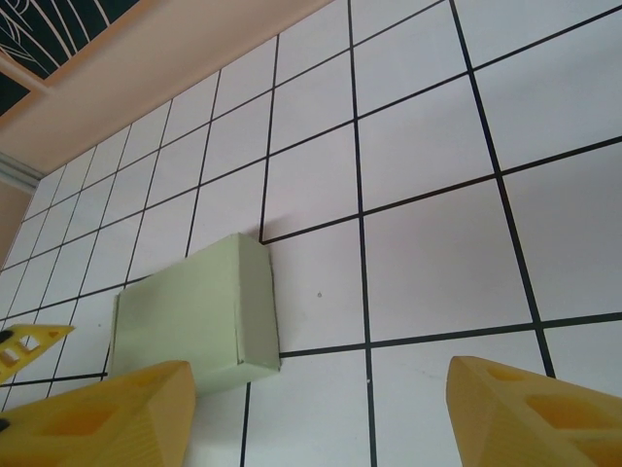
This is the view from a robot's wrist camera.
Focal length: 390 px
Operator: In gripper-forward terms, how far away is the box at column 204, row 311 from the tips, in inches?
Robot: 6.4 inches
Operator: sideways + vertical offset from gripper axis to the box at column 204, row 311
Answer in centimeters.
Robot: left: 8.1 centimeters, down: 10.4 centimeters
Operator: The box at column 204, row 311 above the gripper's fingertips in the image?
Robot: yes
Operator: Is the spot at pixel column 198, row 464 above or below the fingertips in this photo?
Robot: below
